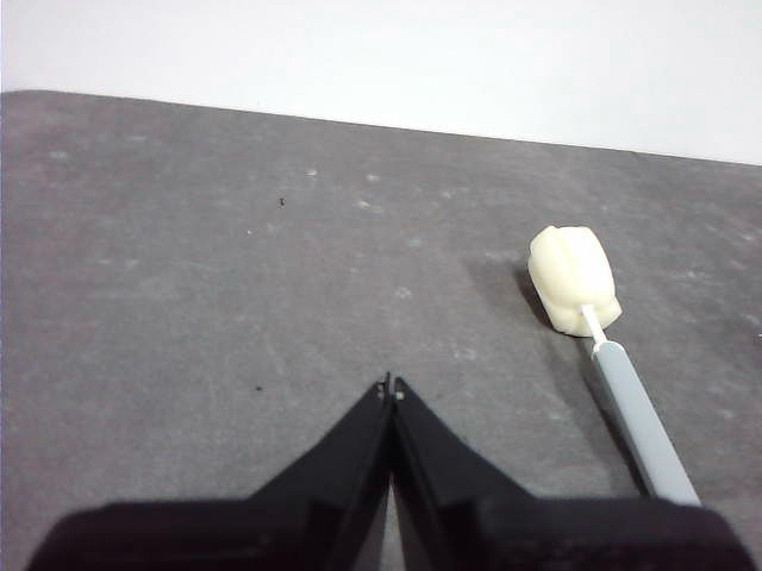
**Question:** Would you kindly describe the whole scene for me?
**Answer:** A dark grey, slightly marked surface fills most of the view, with a plain white area behind it. A tool with a cream, sponge-like head and a grey-blue handle lies on the right. The dark fingers of a gripper reach in from the bottom edge.

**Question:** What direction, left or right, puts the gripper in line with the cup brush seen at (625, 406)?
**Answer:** Right.

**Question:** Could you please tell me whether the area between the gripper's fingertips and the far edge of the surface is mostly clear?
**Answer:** Yes, that area is mostly clear, apart from a few small specks and marks.

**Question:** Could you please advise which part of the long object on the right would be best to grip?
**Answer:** It would be best to grip it around the middle of its straight handle, keeping clear of the bulky head.

